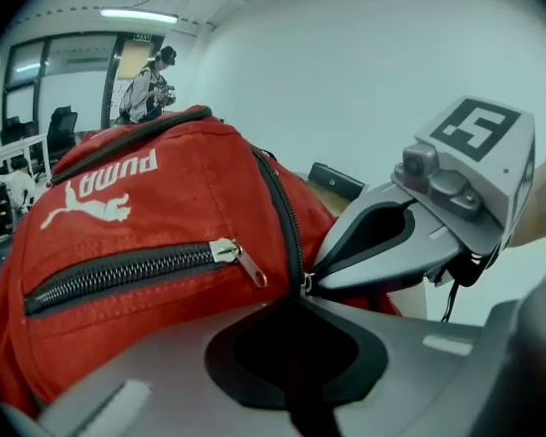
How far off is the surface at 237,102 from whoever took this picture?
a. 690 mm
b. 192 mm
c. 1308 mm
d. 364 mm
c
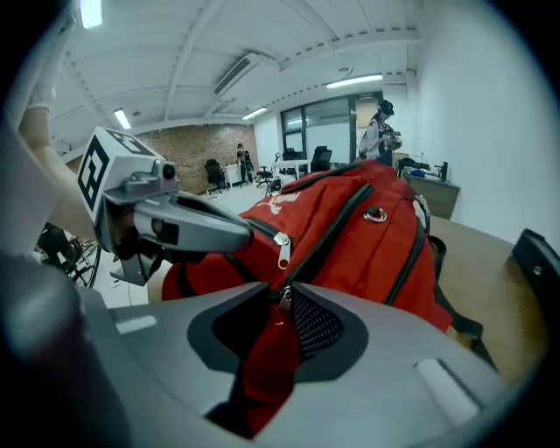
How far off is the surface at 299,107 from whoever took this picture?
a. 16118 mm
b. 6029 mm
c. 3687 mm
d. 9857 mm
c
